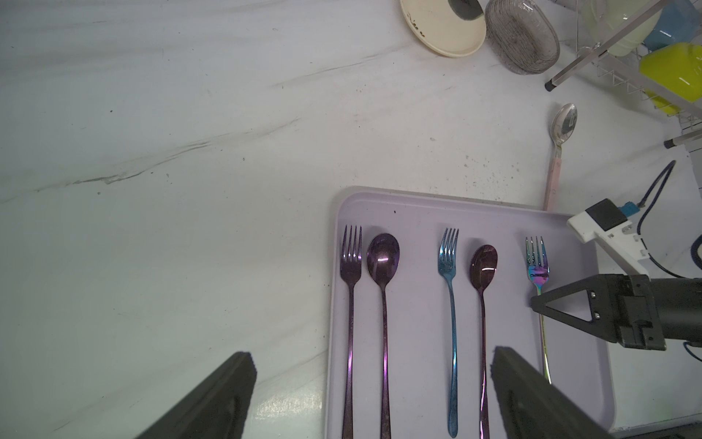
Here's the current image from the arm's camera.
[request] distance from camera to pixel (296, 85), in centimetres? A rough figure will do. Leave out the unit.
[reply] 30
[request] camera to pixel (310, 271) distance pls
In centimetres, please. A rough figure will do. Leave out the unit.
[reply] 26
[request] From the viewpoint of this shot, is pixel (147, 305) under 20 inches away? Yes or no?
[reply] Yes
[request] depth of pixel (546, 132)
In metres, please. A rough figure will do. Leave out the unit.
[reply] 0.41
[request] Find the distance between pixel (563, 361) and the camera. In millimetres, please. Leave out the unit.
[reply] 326
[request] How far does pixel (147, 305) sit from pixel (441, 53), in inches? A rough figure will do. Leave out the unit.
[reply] 19
